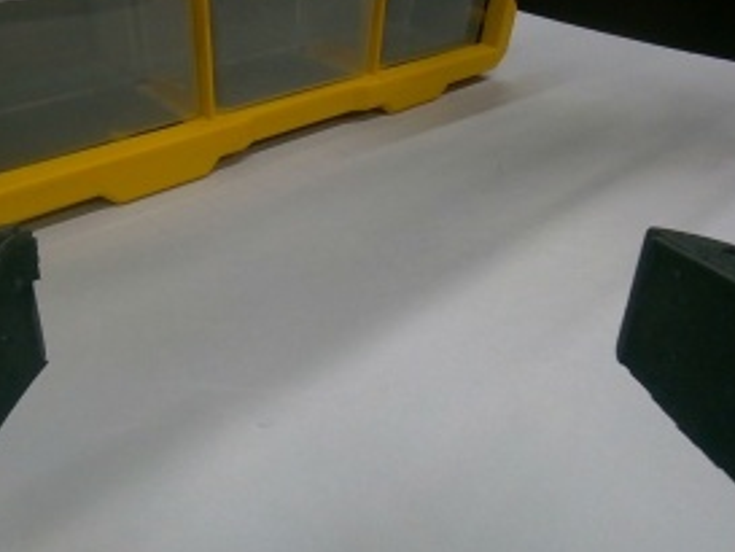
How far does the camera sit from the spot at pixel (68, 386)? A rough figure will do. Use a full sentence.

Measured from the camera, the spot at pixel (68, 386) is 7 inches away.

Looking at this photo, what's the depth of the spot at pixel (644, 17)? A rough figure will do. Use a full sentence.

The camera is separated from the spot at pixel (644, 17) by 28 inches.

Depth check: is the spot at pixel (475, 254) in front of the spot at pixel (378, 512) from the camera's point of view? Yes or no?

No.

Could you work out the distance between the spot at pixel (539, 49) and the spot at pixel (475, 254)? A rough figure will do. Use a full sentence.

The distance separating the spot at pixel (539, 49) and the spot at pixel (475, 254) is roughly 14 inches.

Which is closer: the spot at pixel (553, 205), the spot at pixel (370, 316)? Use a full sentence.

In the depth comparison of the spot at pixel (553, 205) and the spot at pixel (370, 316), the closer one is the spot at pixel (370, 316).

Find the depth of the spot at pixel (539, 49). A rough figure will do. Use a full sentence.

The camera sees the spot at pixel (539, 49) at a depth of 21 inches.

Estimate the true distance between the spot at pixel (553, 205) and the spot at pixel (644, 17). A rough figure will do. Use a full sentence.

As the crow flies, the spot at pixel (553, 205) to the spot at pixel (644, 17) is 21 inches.

